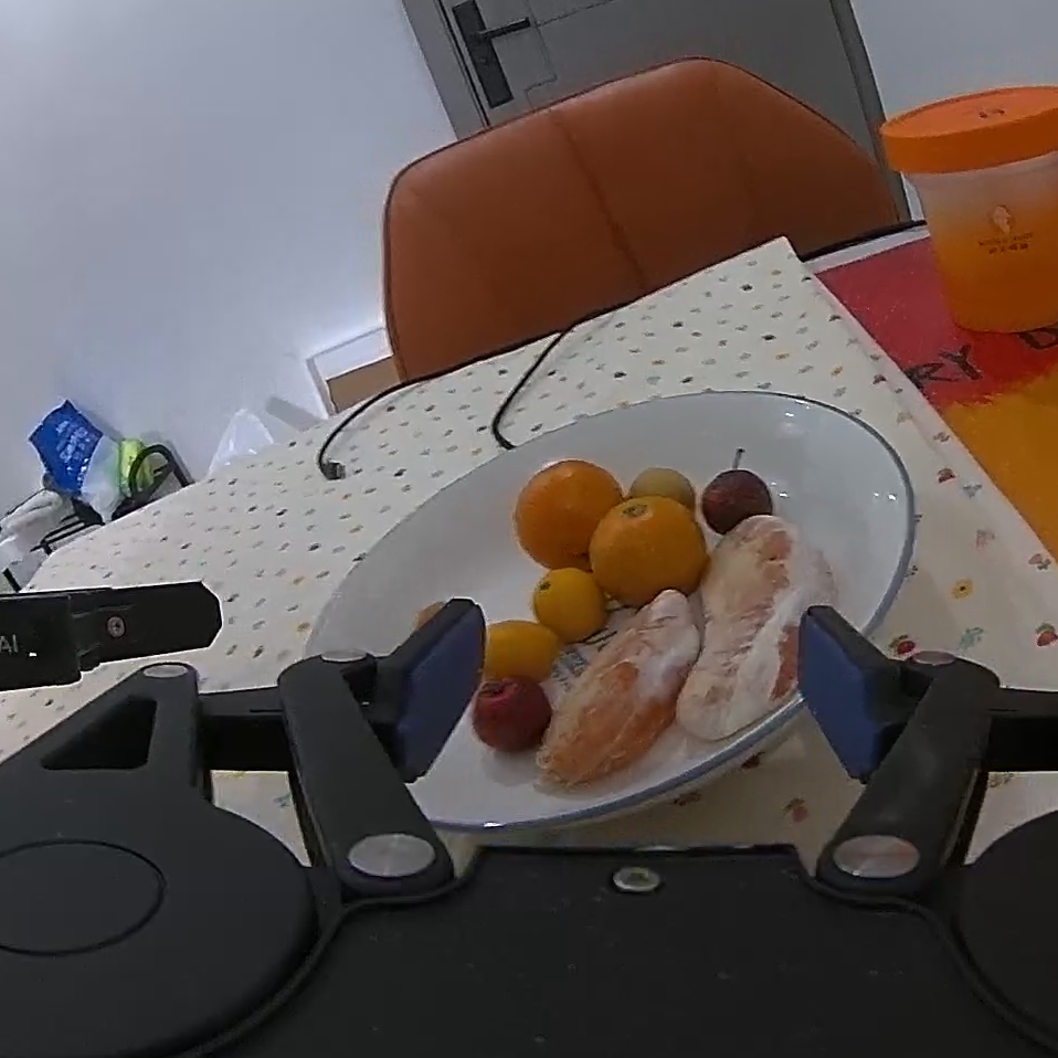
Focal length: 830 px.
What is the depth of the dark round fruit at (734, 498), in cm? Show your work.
Physical size ≈ 2.4 cm
Opposite edges: (703, 512), (764, 485)
Size in the image = √((764 - 703)² + (512 - 485)²) = 67 px
Depth = focal length × physical size / size in the image = 830 × 2.4 / 67 = 29.7 cm
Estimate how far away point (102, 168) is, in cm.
158.4
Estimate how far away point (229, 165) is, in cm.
162.4
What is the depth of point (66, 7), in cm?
140.9
